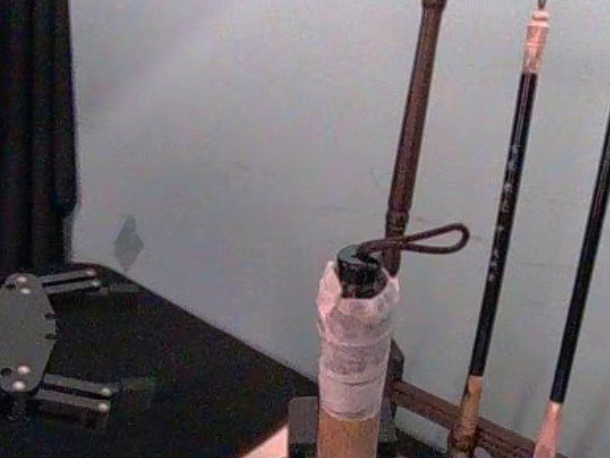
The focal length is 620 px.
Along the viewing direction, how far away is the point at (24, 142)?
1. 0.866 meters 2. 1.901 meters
1
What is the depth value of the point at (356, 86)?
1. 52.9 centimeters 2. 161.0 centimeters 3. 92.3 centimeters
1
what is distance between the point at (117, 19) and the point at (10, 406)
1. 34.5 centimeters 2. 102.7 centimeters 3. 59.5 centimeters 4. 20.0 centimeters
3
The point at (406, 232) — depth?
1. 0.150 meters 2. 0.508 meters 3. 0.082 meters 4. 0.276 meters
2
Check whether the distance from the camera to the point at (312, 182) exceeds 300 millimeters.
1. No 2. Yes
2
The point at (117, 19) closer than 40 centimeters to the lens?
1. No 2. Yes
1
